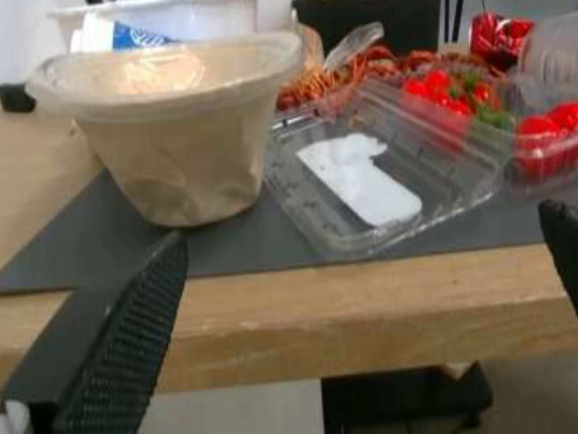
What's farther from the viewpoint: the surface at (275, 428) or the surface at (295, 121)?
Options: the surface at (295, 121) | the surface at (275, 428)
the surface at (275, 428)
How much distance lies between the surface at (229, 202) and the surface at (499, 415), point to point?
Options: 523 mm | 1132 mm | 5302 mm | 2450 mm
1132 mm
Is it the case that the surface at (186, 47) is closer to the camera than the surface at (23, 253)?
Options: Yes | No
No
